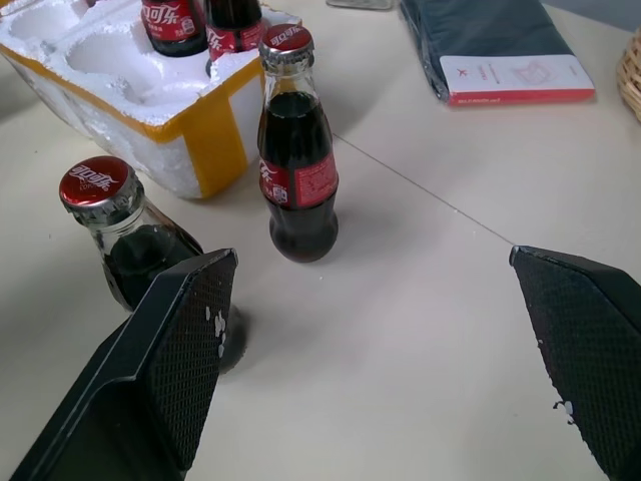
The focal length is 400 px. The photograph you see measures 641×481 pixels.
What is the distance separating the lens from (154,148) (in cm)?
29.4

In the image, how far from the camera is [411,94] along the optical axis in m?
0.450

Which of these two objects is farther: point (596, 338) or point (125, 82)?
point (125, 82)

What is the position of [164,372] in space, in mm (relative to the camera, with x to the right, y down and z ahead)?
(-24, 21, 62)

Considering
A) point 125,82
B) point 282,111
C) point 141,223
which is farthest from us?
point 125,82

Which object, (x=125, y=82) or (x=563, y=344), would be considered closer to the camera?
(x=563, y=344)

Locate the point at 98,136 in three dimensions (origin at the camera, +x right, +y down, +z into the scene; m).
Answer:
(-0.204, -0.097, 0.368)

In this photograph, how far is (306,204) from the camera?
26.4cm

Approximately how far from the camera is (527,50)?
469 mm

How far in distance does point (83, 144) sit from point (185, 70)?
0.147 meters

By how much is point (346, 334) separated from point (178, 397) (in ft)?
0.794

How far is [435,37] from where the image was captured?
1.593 ft

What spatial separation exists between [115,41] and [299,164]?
263 millimetres

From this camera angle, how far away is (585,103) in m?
0.440

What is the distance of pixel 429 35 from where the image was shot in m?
0.489

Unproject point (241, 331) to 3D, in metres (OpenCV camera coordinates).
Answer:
(-0.056, 0.069, 0.300)

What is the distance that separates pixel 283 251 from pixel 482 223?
17.9cm

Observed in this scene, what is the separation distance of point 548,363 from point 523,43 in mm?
517

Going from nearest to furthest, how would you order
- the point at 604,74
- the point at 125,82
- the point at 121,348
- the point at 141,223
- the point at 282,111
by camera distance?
the point at 121,348, the point at 141,223, the point at 282,111, the point at 125,82, the point at 604,74

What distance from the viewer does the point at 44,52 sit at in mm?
327

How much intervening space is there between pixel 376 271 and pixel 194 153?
174mm

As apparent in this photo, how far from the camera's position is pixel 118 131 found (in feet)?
1.062

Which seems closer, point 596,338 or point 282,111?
point 596,338
